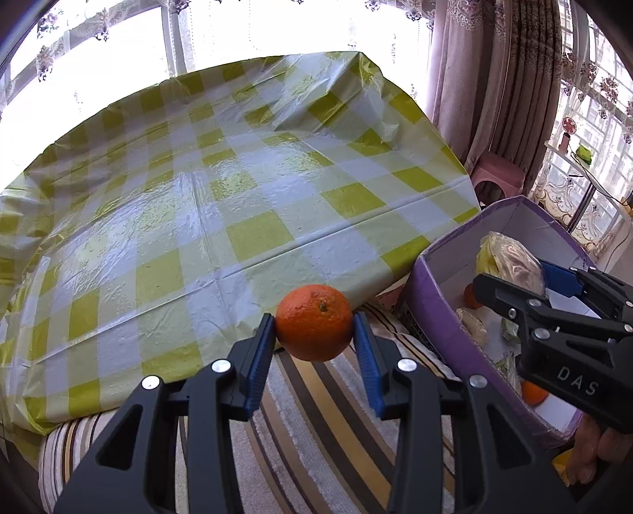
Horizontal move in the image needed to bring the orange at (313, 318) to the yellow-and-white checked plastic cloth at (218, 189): left.
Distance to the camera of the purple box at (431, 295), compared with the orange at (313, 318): farther.
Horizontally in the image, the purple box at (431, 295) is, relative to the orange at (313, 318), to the right.
